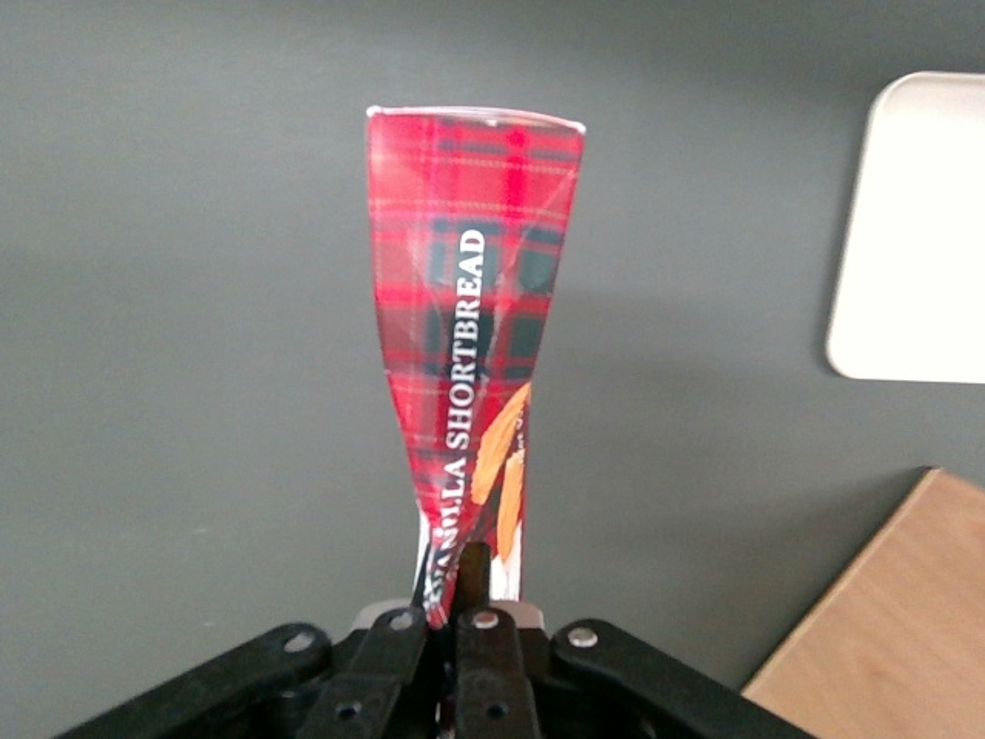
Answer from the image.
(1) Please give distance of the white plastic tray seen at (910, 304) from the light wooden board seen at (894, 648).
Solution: about 31.6 centimetres
